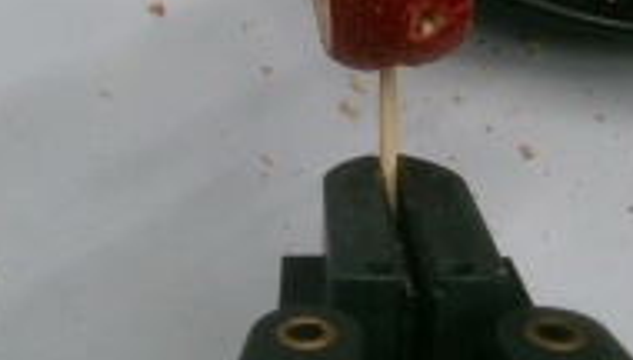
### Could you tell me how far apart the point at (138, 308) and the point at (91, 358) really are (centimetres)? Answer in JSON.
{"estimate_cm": 1.2}

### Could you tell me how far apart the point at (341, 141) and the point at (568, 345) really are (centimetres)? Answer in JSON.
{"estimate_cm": 10.1}

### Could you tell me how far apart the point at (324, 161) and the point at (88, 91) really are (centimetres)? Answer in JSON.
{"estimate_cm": 5.5}

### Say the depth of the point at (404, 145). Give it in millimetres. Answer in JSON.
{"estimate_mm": 168}

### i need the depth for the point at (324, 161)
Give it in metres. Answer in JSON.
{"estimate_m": 0.162}

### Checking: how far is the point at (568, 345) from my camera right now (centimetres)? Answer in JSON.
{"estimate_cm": 6.9}

